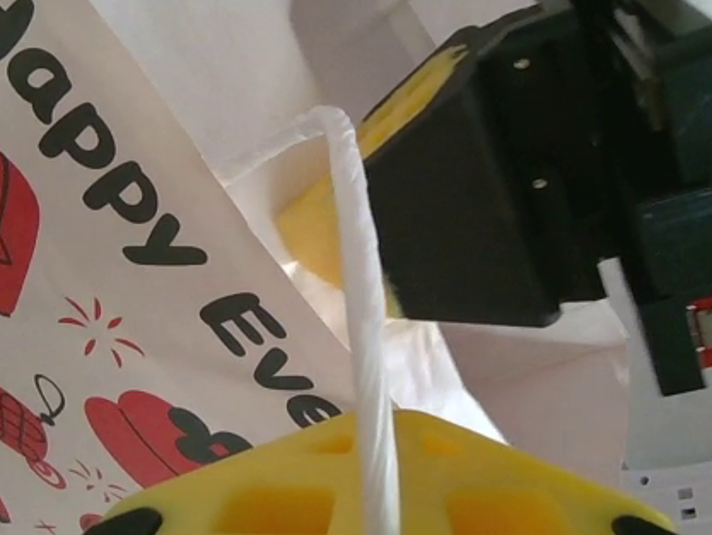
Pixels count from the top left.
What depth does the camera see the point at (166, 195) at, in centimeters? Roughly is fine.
13 cm
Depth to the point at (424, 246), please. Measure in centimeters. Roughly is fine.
14 cm
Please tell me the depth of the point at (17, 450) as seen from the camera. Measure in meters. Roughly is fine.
0.22 m
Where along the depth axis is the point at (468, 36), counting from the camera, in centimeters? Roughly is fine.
15 cm
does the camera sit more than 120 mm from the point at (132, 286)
yes
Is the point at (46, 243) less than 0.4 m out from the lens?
yes
